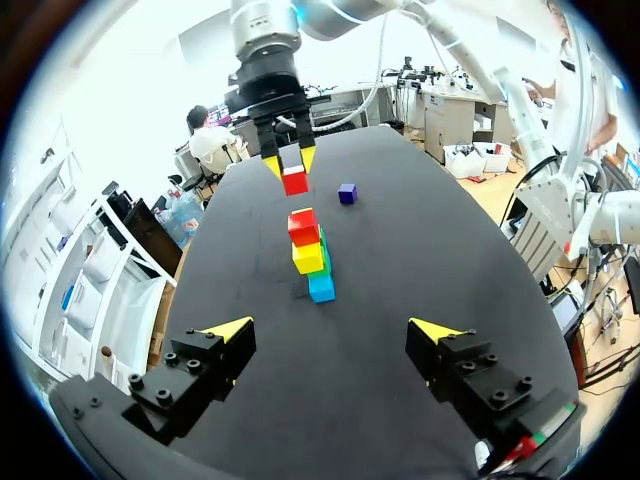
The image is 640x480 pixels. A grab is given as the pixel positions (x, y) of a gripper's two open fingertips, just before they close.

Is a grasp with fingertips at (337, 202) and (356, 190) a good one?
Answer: Yes

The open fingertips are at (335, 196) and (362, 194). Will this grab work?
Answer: Yes

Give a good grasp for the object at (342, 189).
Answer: [[337, 196], [360, 198]]

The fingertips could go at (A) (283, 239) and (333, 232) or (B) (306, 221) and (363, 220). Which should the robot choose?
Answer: A

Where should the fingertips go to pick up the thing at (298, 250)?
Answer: [[286, 246], [329, 240]]

